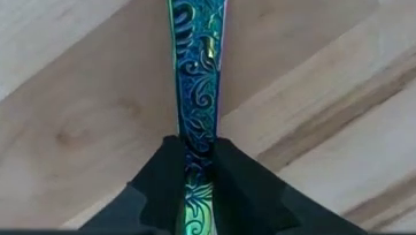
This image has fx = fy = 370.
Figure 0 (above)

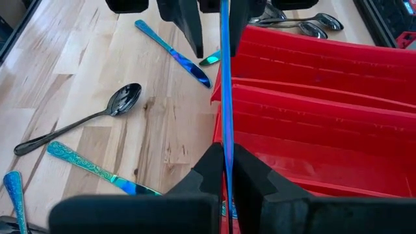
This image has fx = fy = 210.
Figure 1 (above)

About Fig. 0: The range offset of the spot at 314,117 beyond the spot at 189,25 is 20 mm.
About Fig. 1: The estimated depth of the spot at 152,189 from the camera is 289 mm.
